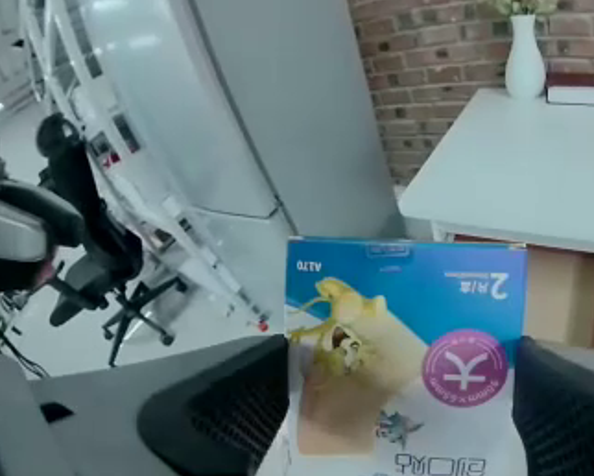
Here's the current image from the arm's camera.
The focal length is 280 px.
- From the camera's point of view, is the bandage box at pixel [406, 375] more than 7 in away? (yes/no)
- No.
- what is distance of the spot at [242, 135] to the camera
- Depth: 22.4 in.
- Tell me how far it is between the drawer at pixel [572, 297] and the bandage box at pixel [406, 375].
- About 21.1 in.
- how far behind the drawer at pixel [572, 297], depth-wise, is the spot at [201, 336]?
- by 46.0 in
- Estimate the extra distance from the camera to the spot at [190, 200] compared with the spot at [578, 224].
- The spot at [190, 200] is farther by 26.3 in.
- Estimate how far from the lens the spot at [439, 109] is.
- The camera is 31.3 in from the spot at [439, 109].
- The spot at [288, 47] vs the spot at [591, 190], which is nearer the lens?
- The spot at [591, 190] is closer.
